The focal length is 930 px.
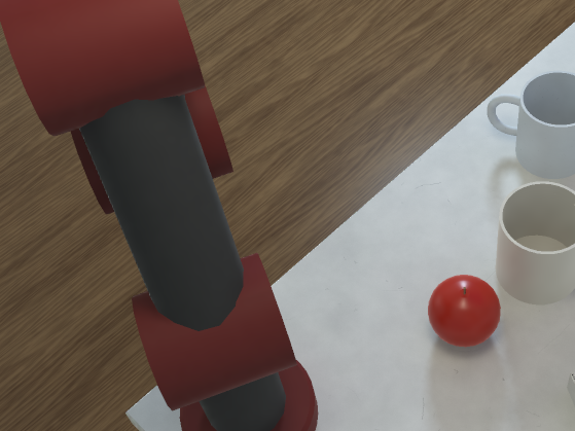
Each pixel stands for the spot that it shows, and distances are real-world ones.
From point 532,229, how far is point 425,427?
0.814ft

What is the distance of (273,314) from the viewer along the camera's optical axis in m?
0.73

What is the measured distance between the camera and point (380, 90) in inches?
79.51

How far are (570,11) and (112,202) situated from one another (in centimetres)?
165.9

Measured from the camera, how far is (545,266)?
0.88m

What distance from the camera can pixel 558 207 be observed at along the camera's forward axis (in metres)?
0.94

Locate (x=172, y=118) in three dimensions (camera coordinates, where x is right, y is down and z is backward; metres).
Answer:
(-0.079, -0.066, -0.647)

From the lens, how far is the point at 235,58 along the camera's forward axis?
7.020 ft

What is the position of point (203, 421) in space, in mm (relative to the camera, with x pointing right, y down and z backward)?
(-80, 195, -883)

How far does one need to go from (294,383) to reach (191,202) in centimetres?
28.6

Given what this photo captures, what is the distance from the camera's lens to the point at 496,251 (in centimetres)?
98.7

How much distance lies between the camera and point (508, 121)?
1.09 m

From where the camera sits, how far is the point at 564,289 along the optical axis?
0.93 meters
